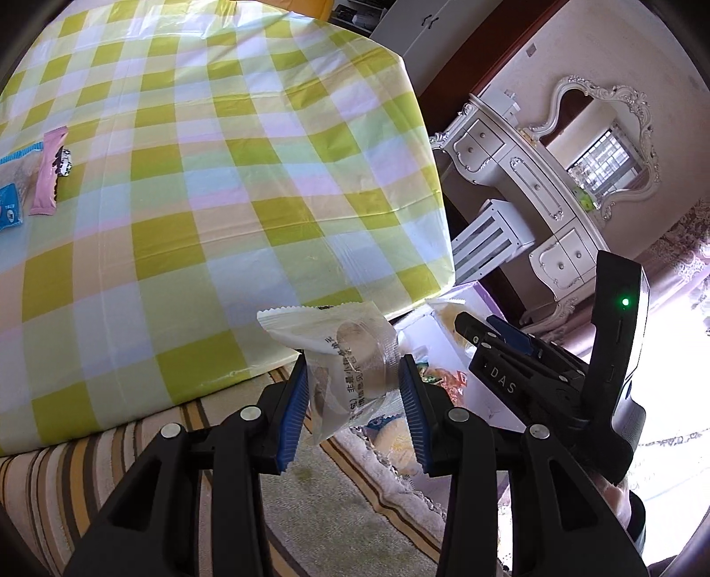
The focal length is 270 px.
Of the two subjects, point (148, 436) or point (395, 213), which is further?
point (395, 213)

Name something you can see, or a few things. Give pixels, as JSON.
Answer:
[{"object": "clear-wrapped round pastry", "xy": [350, 355]}, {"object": "blue pack", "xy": [11, 195]}, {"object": "striped rug", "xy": [132, 444]}, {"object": "pink bar", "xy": [48, 177]}]

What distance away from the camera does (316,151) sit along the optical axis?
315mm

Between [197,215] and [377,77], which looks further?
[377,77]

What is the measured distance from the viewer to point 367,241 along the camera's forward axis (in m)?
0.282

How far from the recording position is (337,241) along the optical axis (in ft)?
0.848

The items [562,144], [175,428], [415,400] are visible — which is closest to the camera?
[175,428]

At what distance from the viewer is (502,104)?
3.569 ft

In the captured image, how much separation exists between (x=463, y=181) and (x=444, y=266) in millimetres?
1637

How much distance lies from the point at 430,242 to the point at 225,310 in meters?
0.251

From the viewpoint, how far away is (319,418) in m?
0.115

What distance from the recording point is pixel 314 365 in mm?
109

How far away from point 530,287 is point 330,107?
1.742m

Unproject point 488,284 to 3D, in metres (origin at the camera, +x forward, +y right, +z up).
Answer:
(1.694, 0.893, 0.073)

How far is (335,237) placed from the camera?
0.261m

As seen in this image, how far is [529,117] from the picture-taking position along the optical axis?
1173 mm

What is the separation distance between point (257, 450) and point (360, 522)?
0.276 feet

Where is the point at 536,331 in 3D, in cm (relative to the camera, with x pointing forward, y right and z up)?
(117.2, 91.9, -18.2)
